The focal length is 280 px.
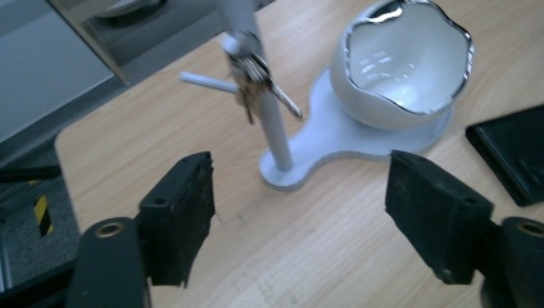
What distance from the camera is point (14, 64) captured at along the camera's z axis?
1.071 meters

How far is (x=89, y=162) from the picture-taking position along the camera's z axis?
38.9 centimetres

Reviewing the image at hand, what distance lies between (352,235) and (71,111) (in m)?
1.506

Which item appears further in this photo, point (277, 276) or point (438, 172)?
point (277, 276)

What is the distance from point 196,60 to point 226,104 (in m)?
0.117

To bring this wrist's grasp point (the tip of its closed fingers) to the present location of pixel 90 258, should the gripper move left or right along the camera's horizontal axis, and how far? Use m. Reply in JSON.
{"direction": "left", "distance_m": 0.048}

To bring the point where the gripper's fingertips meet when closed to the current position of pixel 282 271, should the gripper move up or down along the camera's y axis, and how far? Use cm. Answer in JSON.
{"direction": "down", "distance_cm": 10.9}

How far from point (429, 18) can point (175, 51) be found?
139.7 cm

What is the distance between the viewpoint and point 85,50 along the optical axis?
1.192m

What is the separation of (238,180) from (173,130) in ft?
0.426

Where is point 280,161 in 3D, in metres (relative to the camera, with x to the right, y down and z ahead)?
(0.009, 0.007, 0.297)

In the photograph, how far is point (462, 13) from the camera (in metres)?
0.408

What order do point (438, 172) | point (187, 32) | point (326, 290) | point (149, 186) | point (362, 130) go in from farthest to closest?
point (187, 32) > point (149, 186) > point (362, 130) > point (326, 290) > point (438, 172)

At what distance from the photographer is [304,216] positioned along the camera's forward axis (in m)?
0.299

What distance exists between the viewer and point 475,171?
29.1 cm

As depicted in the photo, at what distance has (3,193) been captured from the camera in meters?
1.186

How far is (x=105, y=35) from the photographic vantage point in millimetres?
1632

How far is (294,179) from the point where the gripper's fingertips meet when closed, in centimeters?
19.6

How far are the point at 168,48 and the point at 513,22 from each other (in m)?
1.457

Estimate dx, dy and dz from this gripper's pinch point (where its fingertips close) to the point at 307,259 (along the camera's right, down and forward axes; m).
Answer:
(0.025, 0.098, 0.163)

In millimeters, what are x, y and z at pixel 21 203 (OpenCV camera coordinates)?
(-1041, 204, 1146)

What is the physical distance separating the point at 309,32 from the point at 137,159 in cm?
32.2

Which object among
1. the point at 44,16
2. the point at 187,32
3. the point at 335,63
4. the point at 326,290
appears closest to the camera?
the point at 326,290

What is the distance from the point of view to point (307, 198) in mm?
309

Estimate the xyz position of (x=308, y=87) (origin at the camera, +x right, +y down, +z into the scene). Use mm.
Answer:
(50, -92, 387)

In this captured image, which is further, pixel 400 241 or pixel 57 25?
pixel 57 25

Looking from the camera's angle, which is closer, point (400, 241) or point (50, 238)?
point (400, 241)
